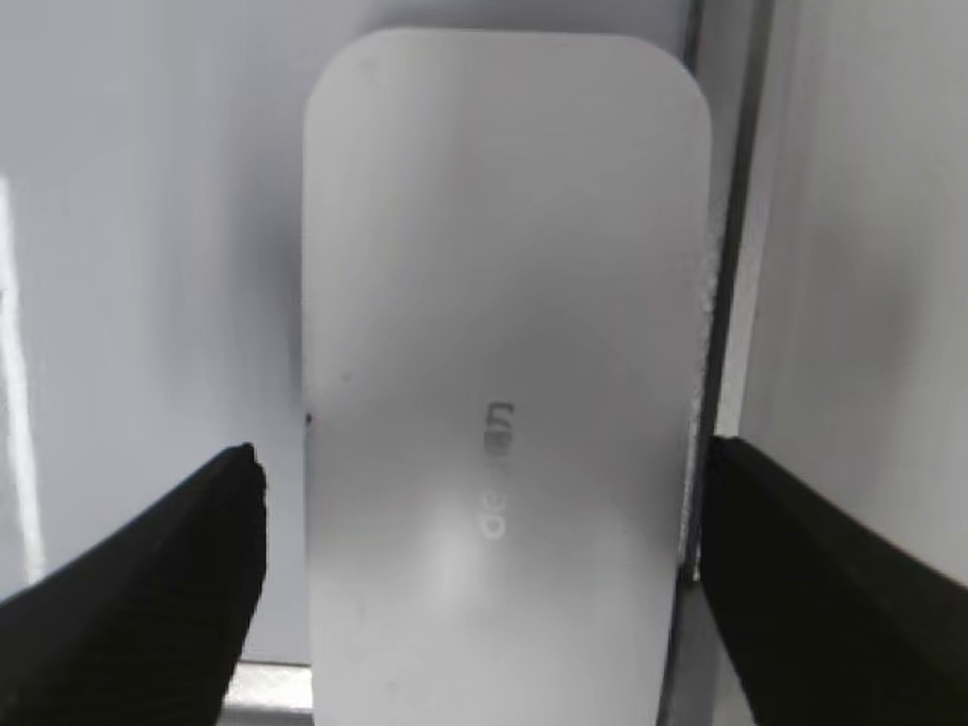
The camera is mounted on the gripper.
Query: How far must the end effector travel sideways and vertically to aim directly at the eraser located at (505, 392) (centimeters)?
Result: right 0.4 centimetres, up 1.6 centimetres
Query: Looking at this photo, what's the depth of the eraser located at (505, 392) (centimeters)?
Result: 11.8 centimetres
